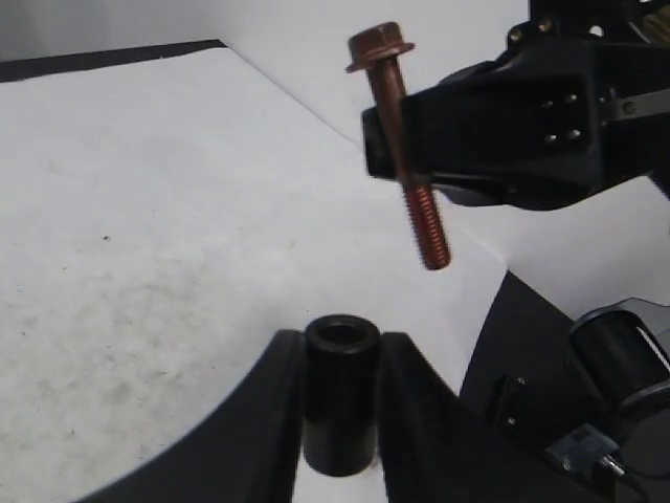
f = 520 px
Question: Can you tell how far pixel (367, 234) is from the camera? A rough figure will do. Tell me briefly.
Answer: Estimated at 69 cm.

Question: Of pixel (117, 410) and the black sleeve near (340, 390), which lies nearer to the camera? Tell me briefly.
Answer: That's the black sleeve near (340, 390).

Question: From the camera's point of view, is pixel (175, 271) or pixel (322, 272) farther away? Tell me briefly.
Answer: My answer is pixel (322, 272).

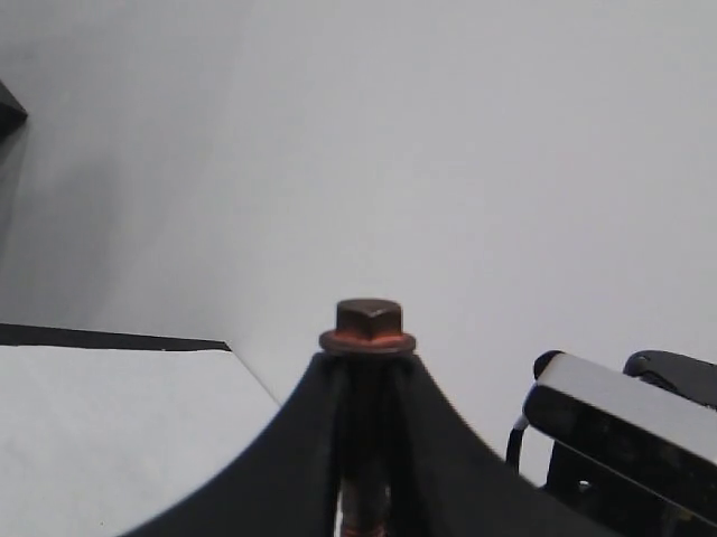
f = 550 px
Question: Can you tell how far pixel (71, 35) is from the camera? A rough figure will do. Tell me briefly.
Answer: Estimated at 111 cm.

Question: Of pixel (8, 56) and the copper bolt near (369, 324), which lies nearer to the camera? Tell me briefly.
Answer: That's the copper bolt near (369, 324).

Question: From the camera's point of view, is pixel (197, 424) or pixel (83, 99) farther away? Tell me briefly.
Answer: My answer is pixel (83, 99).

